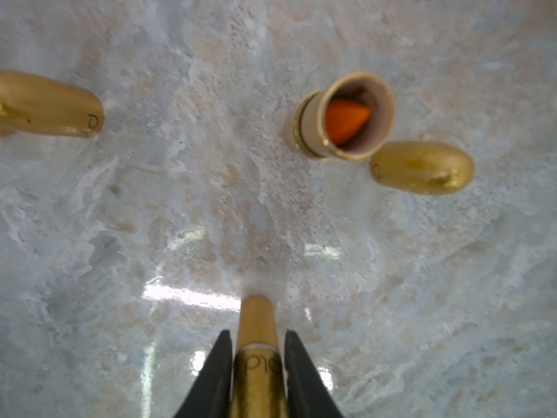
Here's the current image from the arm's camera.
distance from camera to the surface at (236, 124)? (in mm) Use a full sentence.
The surface at (236, 124) has a depth from the camera of 106 millimetres.
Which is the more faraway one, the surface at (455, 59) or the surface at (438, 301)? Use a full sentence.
Ranking the surface at (455, 59) and the surface at (438, 301) by depth, the farther comes out as the surface at (438, 301).
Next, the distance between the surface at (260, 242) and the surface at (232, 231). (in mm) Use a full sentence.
Taking depth into account, the surface at (260, 242) and the surface at (232, 231) are 15 millimetres apart.
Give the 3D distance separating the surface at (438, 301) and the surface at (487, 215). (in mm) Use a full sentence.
A string stretched from the surface at (438, 301) to the surface at (487, 215) would measure 49 millimetres.
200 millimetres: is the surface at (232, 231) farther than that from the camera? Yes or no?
no
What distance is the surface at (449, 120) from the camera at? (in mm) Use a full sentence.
Along the camera's viewing axis, the surface at (449, 120) is 115 millimetres out.
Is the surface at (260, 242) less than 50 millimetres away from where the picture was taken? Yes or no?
no
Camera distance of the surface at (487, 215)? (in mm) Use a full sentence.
The surface at (487, 215) lies at roughly 128 millimetres from the camera.
